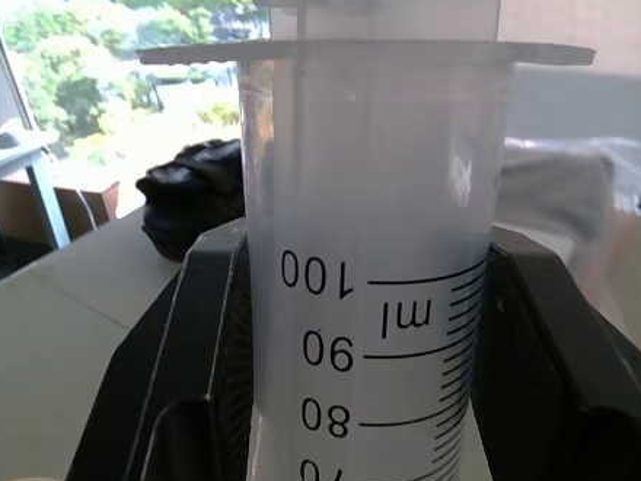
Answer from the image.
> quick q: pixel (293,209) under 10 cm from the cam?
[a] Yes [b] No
[a] Yes
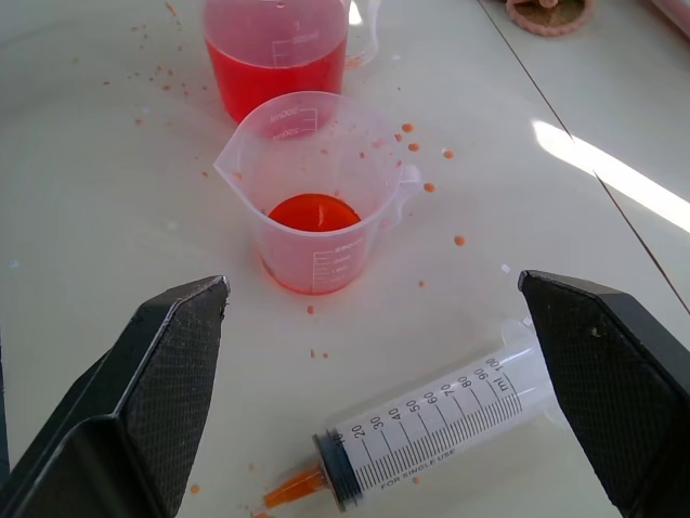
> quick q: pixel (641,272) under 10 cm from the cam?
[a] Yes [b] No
[b] No
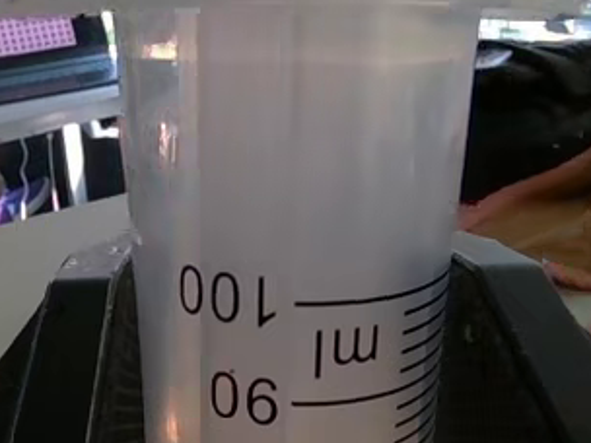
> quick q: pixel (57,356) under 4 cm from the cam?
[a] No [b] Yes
[a] No
